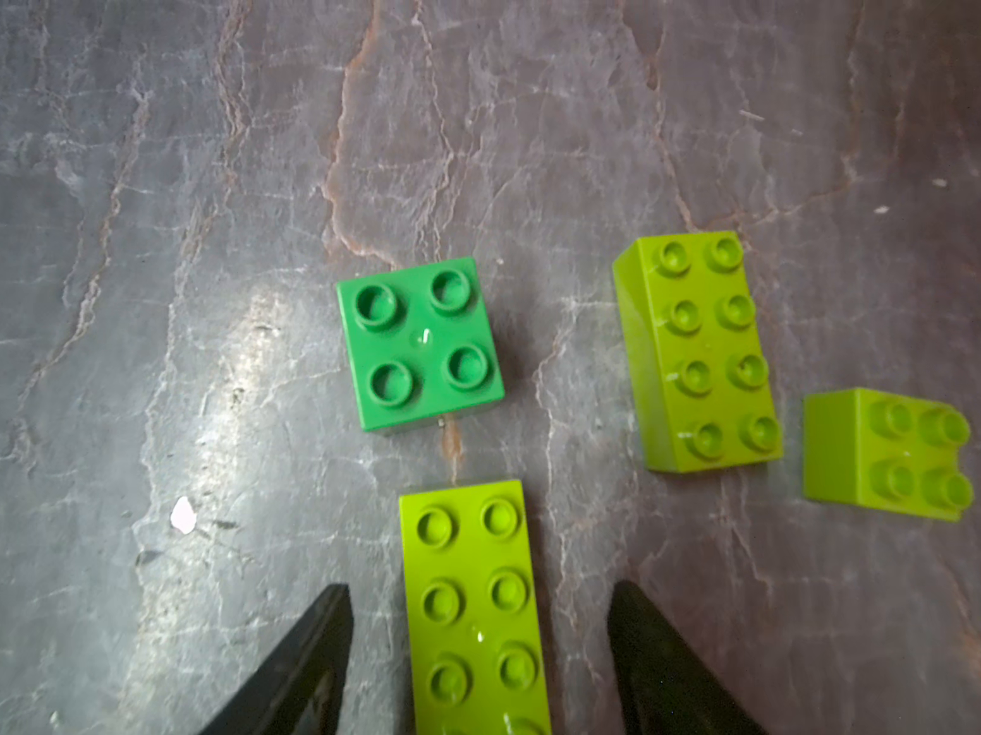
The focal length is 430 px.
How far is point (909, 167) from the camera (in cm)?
16.1
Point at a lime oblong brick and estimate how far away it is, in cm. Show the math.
Location: (883, 443)
Edges: (879, 509), (897, 395)
Apparent span = √((897 − 879)² + (509 − 395)²) = 115 px
Real span ≈ 3.0 cm
Depth = focal length × real span ÷ apparent span = 430 × 3.0 ÷ 115 = 11.2 cm
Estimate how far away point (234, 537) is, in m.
0.118
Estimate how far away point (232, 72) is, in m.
0.140
